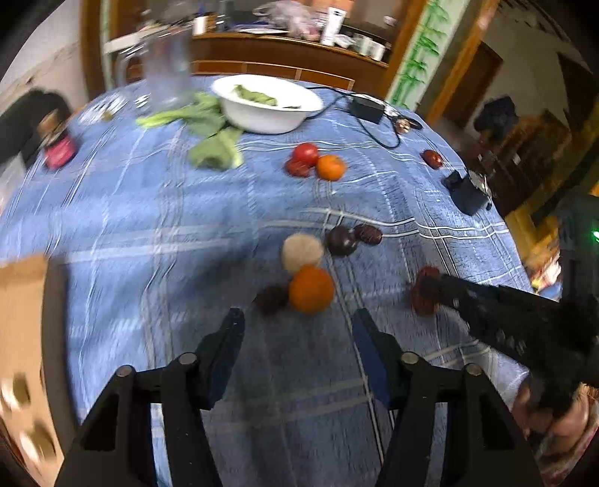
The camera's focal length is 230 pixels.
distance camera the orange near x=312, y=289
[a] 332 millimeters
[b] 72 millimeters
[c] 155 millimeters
[c] 155 millimeters

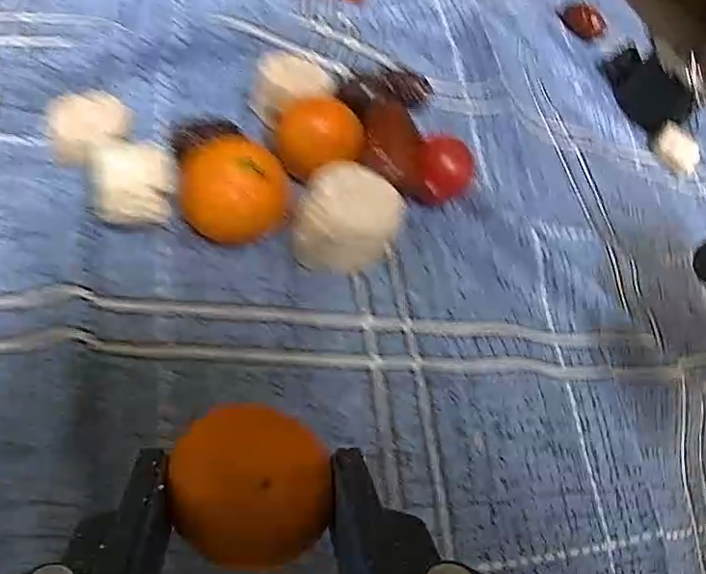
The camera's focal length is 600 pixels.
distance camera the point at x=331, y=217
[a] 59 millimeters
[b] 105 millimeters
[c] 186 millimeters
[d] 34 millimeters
[c] 186 millimeters

